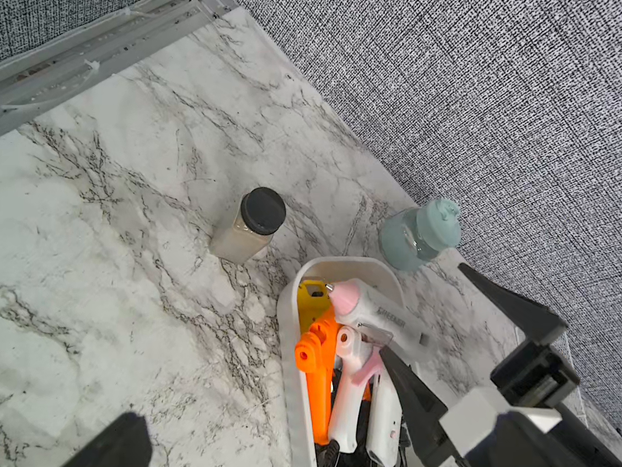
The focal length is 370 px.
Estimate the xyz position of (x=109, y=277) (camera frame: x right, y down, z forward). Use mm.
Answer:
(-194, 40, 360)

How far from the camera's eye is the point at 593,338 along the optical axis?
691 mm

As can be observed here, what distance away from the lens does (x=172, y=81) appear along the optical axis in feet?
1.508

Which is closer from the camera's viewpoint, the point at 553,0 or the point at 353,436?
the point at 353,436

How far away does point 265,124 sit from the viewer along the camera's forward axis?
51.8 cm

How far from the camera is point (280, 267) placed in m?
0.463

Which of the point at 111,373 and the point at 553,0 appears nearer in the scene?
the point at 111,373

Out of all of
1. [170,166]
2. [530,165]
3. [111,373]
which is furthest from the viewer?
[530,165]

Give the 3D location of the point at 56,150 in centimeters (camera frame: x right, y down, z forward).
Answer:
(-25.2, -7.7, 36.7)

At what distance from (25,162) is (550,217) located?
69.4cm

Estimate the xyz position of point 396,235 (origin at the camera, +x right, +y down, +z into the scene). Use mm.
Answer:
(122, 3, 525)

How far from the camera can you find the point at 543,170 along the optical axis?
547 millimetres

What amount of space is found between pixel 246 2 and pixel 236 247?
0.408m

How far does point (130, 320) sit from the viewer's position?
0.359 meters

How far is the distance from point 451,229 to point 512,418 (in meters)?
0.432

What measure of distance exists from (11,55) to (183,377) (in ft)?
1.248

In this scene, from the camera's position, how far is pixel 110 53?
448 millimetres

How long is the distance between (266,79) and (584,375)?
0.808 metres

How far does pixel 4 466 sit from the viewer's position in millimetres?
286

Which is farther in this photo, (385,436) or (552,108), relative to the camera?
(552,108)

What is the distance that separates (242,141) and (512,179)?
0.418m

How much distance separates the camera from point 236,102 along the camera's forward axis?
0.503 metres

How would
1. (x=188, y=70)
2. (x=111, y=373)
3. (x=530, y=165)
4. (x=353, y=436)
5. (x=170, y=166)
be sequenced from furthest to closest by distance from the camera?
1. (x=530, y=165)
2. (x=188, y=70)
3. (x=170, y=166)
4. (x=353, y=436)
5. (x=111, y=373)
